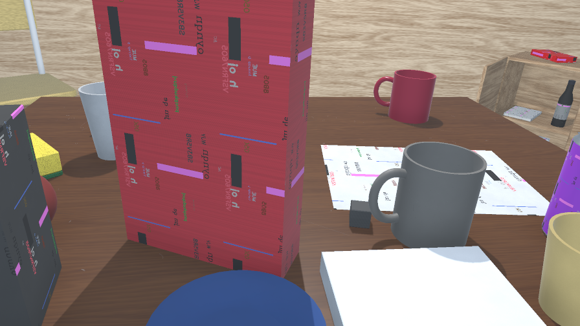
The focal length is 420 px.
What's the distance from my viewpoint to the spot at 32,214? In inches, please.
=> approx. 13.3 in
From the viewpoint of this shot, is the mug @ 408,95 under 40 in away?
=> yes
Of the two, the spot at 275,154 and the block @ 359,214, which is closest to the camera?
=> the spot at 275,154
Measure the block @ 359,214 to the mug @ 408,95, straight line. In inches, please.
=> approx. 16.3 in
